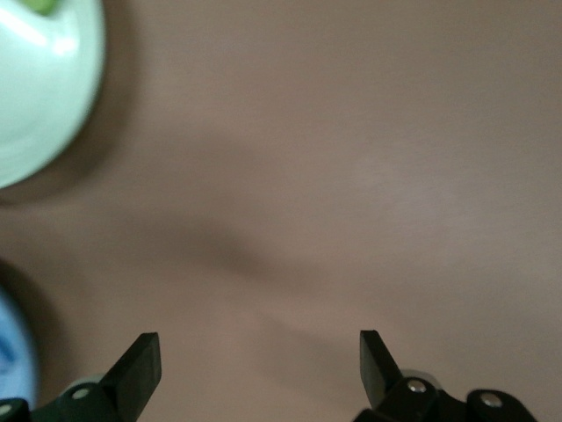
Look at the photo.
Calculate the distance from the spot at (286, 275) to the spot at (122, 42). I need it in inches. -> around 7.8 in
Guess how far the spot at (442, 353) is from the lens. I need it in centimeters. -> around 25.8 cm
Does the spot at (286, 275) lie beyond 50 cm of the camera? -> no
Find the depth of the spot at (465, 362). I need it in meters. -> around 0.259 m
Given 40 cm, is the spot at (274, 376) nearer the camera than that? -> yes
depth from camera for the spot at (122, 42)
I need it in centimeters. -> around 22.9 cm
